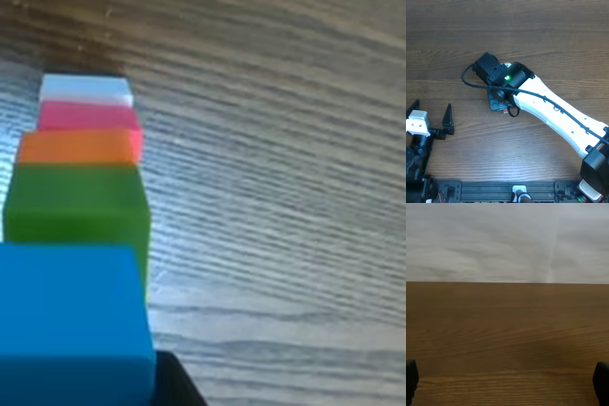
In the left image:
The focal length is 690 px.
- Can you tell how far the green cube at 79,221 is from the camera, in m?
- Roughly 0.117 m from the viewpoint.
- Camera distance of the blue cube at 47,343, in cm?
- 8.2 cm from the camera.
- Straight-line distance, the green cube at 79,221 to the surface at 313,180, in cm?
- 13.2 cm or so.
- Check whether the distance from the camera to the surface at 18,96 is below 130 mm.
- no
